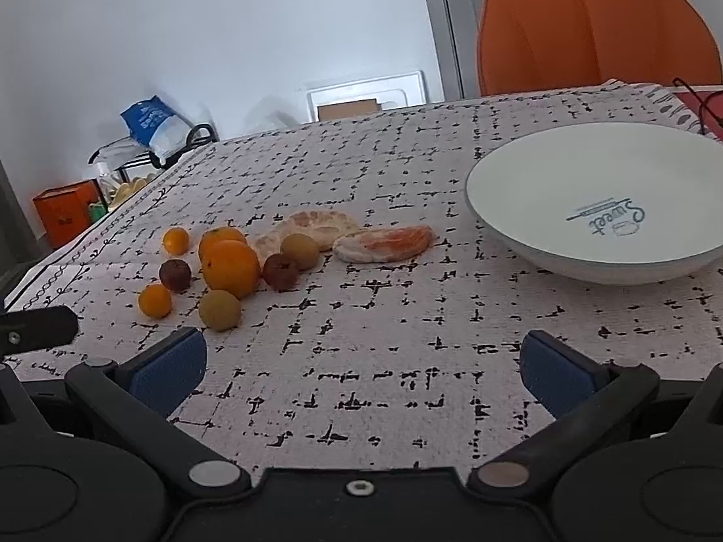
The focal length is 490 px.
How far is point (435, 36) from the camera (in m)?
1.739
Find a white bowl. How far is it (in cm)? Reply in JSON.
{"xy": [611, 203], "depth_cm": 32.6}
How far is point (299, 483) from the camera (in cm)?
5.6
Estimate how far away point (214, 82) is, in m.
2.010
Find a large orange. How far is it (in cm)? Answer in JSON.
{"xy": [231, 269], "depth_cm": 32.3}
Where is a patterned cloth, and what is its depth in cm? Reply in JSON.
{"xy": [380, 367], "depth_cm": 24.7}
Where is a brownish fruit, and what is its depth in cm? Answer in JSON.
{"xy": [297, 245], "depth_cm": 34.8}
